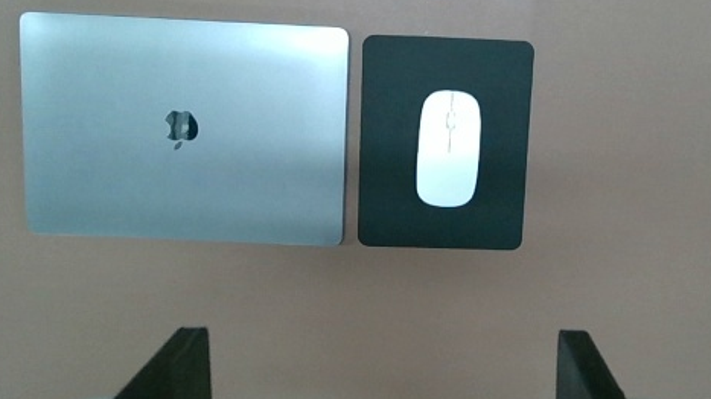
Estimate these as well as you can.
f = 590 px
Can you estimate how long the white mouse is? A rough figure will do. 113 millimeters.
